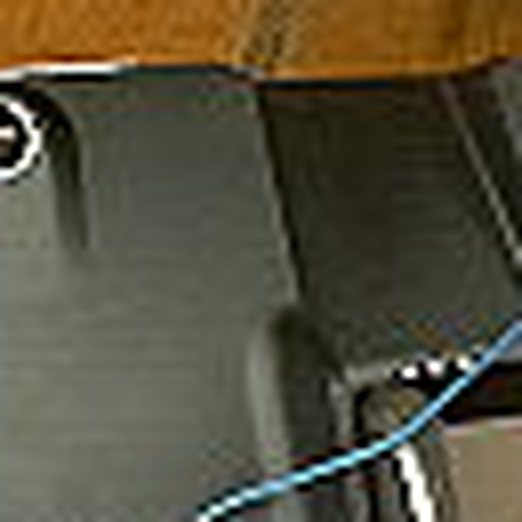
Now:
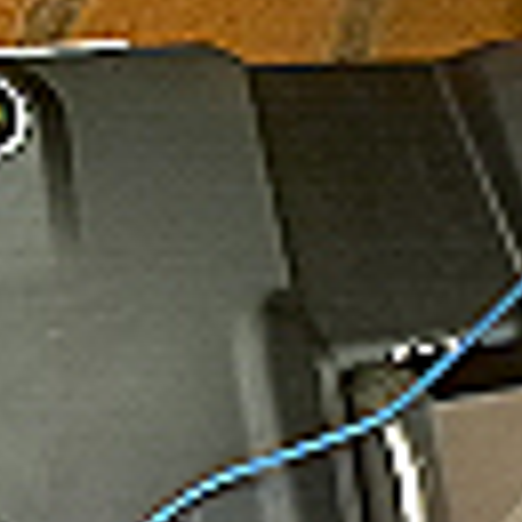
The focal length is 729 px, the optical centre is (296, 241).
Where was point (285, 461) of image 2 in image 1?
[295, 486]
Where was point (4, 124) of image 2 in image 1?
[13, 144]
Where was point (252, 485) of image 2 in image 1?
[264, 510]
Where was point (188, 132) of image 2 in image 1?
[197, 150]
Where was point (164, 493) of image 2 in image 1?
[175, 518]
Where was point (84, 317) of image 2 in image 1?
[94, 337]
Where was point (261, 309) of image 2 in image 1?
[271, 329]
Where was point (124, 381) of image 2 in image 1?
[134, 402]
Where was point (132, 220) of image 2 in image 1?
[142, 240]
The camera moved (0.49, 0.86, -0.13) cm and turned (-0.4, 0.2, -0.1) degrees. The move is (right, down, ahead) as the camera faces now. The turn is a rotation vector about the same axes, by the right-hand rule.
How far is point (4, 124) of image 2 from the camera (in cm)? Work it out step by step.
Match in image 1: (13, 144)
Lens distortion: small
Corrected for the turn = (13, 144) rotated by (0.4, -0.2, 0.1) degrees = (10, 138)
Parallax in y = 138 - 124 = 14 px
Pixels from centre = 138 - 241 = -103 px
Depth = (focal length * move down - pixels from centre * move ahead) / parallax = (729 * 0.86 - (-103) * (-0.13)) / 14 = (626.94 - 13.39) / 14 = 613.55 / 14 = 43.8 cm
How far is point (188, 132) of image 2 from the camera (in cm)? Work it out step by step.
Match in image 1: (197, 150)
Lens distortion: small
Corrected for the turn = (197, 150) rotated by (0.4, -0.2, 0.1) degrees = (194, 145)
Parallax in y = 145 - 132 = 13 px
Pixels from centre = 145 - 241 = -96 px
Depth = (focal length * move down - pixels from centre * move ahead) / parallax = (729 * 0.86 - (-96) * (-0.13)) / 13 = (626.94 - 12.48) / 13 = 614.46 / 13 = 47.3 cm
